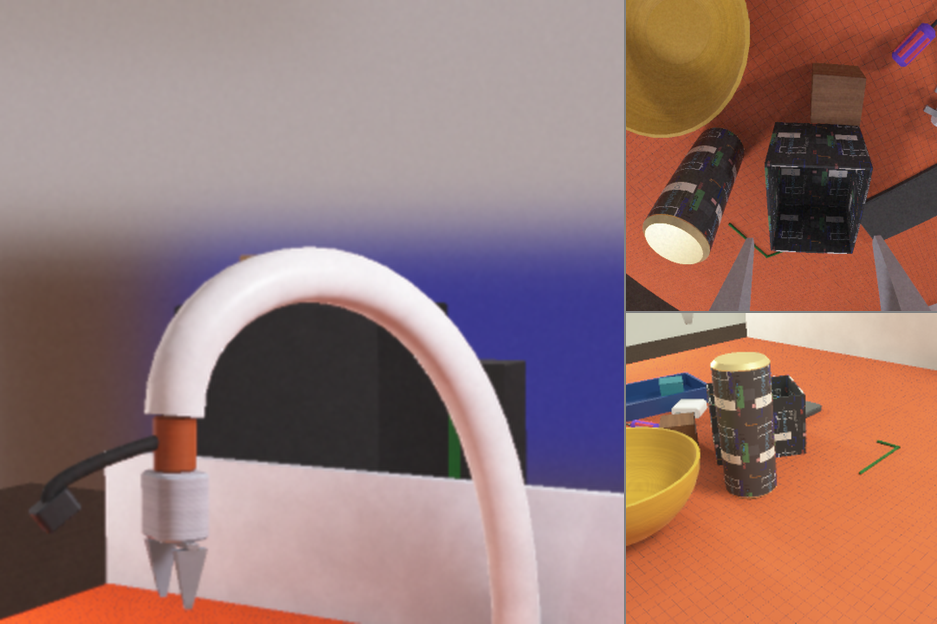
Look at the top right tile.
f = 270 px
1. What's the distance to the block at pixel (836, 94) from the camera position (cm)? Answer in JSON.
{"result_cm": 20.4}
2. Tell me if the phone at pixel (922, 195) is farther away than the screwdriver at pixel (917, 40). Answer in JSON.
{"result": true}
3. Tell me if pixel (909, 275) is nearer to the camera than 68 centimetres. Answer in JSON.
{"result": true}
